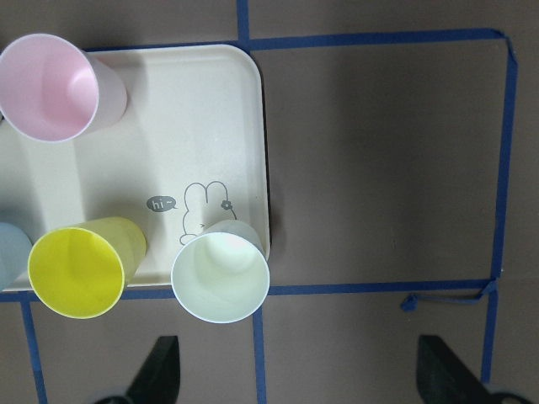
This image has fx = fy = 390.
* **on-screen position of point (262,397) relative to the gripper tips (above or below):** below
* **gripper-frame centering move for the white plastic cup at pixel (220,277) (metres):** 0.061 to the left, 0.033 down
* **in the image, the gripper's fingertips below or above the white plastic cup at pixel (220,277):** below
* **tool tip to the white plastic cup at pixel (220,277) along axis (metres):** 0.203
